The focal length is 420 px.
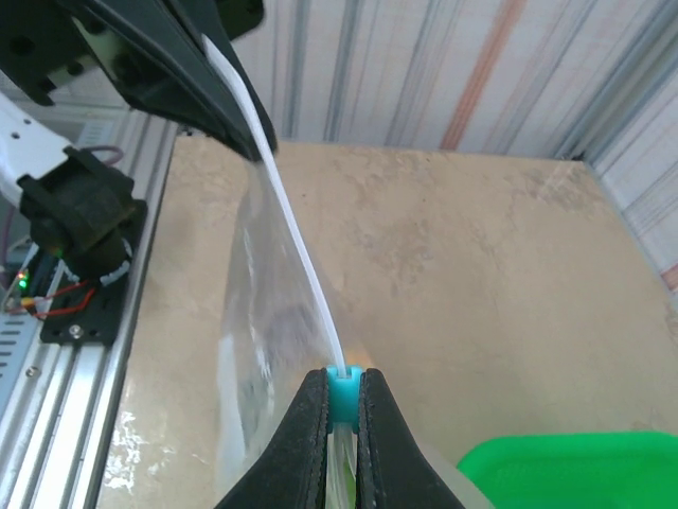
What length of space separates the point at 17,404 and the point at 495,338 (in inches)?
19.99

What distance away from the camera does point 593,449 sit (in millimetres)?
345

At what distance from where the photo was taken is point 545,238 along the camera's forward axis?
62.5 cm

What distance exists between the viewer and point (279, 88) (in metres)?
0.67

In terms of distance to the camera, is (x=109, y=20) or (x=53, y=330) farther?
(x=53, y=330)

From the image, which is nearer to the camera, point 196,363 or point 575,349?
point 196,363

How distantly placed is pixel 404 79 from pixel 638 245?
455 millimetres

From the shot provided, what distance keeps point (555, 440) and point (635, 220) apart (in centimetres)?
51.0

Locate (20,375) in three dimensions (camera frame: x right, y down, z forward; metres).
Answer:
(-0.307, 0.120, 0.402)

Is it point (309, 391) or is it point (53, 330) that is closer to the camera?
point (309, 391)

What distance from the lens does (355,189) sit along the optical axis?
2.049ft

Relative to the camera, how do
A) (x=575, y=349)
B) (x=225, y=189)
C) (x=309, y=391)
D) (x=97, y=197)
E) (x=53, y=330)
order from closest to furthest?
(x=309, y=391) → (x=97, y=197) → (x=53, y=330) → (x=575, y=349) → (x=225, y=189)

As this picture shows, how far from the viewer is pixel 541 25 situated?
615 mm

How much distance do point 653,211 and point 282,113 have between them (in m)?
0.62

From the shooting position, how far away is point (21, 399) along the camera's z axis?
15.37 inches

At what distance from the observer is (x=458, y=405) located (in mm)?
450

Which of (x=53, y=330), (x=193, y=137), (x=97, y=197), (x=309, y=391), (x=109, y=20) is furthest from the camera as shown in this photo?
(x=193, y=137)

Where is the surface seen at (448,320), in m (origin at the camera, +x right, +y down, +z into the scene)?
(0.138, 0.084, 0.512)

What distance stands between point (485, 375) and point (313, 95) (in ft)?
1.63

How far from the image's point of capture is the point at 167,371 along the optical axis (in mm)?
426

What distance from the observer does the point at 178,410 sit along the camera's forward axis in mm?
405

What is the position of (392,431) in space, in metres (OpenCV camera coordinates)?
(0.009, 0.029, 0.068)

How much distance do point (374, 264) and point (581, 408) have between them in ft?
0.95
